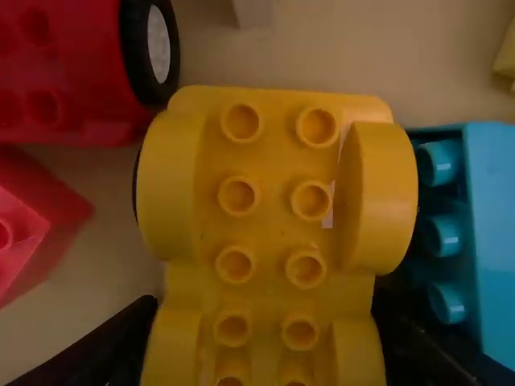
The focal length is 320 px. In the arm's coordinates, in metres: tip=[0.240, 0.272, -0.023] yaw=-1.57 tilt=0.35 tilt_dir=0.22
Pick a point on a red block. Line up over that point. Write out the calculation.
Red block: at (36, 221)
Spot straight below the gripper: (266, 309)
Error right in the picture ≈ -0.058 m
Error up in the picture ≈ 0.030 m
Picture right, in the arm's axes = (cos(yaw), sin(yaw)) = (cos(-1.57), sin(-1.57)) = (0.001, -1.000)
Picture up, in the arm's axes = (-sin(yaw), cos(yaw)) = (1.000, 0.001)
Move = error right · picture right + error up · picture up = -0.058 · (0.001, -1.000) + 0.030 · (1.000, 0.001) = (0.030, 0.058) m
New position = tip + move = (0.240, 0.272) + (0.030, 0.058) = (0.270, 0.330) m
Length of the move = √(0.030² + 0.058²) = 0.065 m
Lined up already (within 0.02 m)? 0.065 ≥ 0.02, so no
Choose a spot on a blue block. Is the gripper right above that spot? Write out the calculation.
Blue block: at (495, 242)
Spot straight below the gripper: (266, 309)
Error right in the picture ≈ 0.049 m
Error up in the picture ≈ 0.028 m
Picture right, in the arm's axes = (cos(yaw), sin(yaw)) = (cos(-1.57), sin(-1.57)) = (0.001, -1.000)
Picture up, in the arm's axes = (-sin(yaw), cos(yaw)) = (1.000, 0.001)
Move = error right · picture right + error up · picture up = 0.049 · (0.001, -1.000) + 0.028 · (1.000, 0.001) = (0.028, -0.049) m
New position = tip + move = (0.240, 0.272) + (0.028, -0.049) = (0.268, 0.223) m
Length of the move = √(0.028² + (-0.049)²) = 0.056 m
Lined up (within 0.02 m)? 0.056 ≥ 0.02, so no
